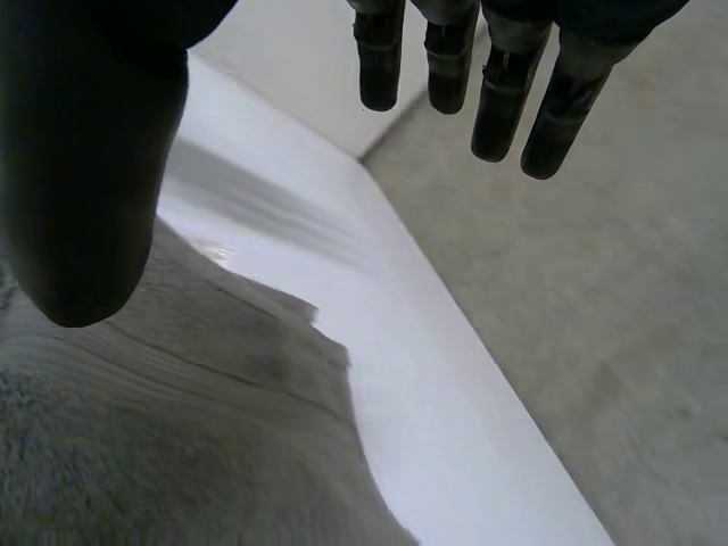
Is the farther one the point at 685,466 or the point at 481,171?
the point at 481,171

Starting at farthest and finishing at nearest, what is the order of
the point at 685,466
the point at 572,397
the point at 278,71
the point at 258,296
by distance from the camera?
the point at 278,71
the point at 572,397
the point at 685,466
the point at 258,296

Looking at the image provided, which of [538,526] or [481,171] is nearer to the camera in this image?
[538,526]

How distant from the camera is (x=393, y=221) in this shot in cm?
78.6

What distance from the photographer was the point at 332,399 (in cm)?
31.1

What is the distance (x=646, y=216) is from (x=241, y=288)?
52.7 cm

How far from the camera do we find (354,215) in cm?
64.0

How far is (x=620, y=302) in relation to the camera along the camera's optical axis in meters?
0.571

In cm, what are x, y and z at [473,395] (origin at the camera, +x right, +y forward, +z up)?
(12.9, 50.6, -14.3)

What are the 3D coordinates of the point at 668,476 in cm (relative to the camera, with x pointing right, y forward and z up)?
(34.6, 49.9, -23.3)

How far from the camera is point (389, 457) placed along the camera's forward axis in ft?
1.038

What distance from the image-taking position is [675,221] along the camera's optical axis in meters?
0.553

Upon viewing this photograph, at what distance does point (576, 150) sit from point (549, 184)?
0.197ft

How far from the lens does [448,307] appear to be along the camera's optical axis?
67.3 centimetres

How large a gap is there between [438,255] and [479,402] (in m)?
0.309

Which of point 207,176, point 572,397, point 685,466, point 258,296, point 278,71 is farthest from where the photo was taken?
point 278,71

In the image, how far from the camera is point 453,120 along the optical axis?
813mm

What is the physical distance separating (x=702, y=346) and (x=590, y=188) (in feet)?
0.803

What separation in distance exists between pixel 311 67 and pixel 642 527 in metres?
0.774

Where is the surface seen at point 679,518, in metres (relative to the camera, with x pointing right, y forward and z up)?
(0.348, 0.484, -0.271)

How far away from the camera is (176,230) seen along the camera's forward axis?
318 mm

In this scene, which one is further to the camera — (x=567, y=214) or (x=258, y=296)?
(x=567, y=214)

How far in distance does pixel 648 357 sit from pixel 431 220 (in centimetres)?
38.9
